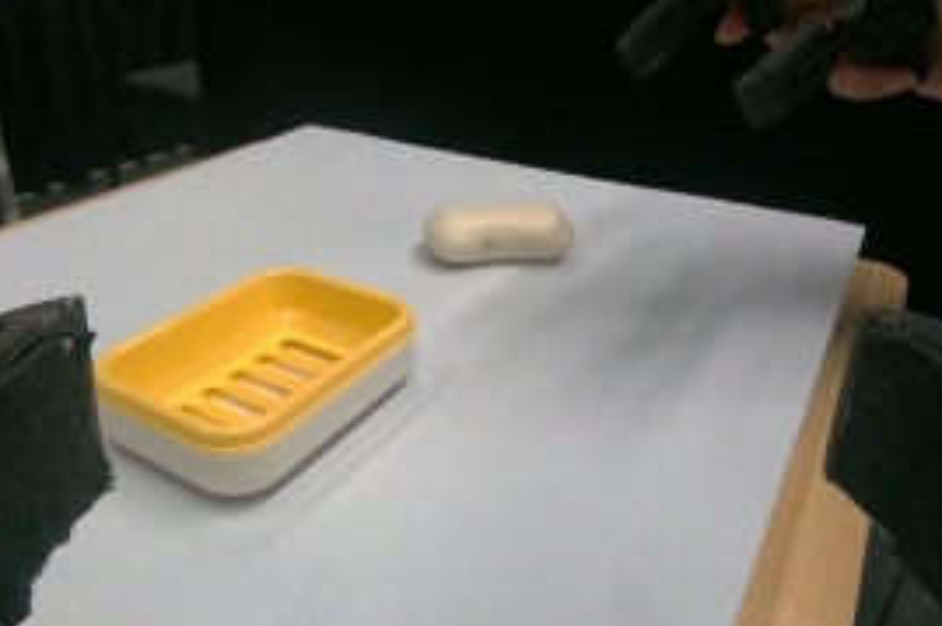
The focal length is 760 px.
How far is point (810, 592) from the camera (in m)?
0.278
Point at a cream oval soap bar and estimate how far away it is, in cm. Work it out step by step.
Pixel: (471, 232)
Edges: (425, 237), (572, 230)
Size in pixels = √((572 − 425)² + (237 − 230)²) = 147 px
Real size ≈ 9.4 cm
Distance from the camera = focal length × real size ÷ size in pixels = 760 × 9.4 ÷ 147 = 48.6 cm
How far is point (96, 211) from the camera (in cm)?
57.6
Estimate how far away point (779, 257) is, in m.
0.503
